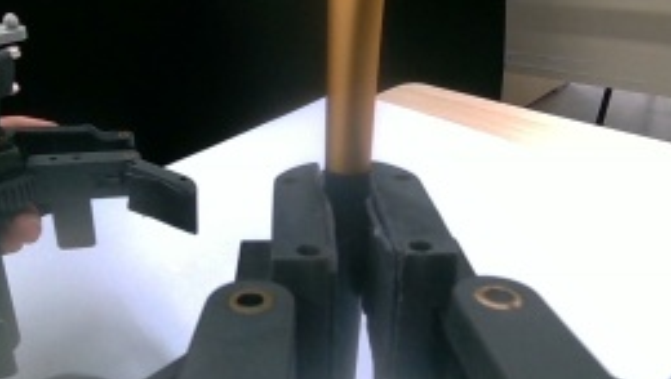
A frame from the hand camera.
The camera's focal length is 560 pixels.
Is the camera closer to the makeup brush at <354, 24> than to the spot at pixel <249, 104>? yes
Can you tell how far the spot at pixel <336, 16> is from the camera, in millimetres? 85mm
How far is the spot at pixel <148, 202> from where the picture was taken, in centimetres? 24.8cm
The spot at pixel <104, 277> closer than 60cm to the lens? yes
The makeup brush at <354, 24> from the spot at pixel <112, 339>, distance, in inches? 11.8in
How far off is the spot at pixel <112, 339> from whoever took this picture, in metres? 0.327m
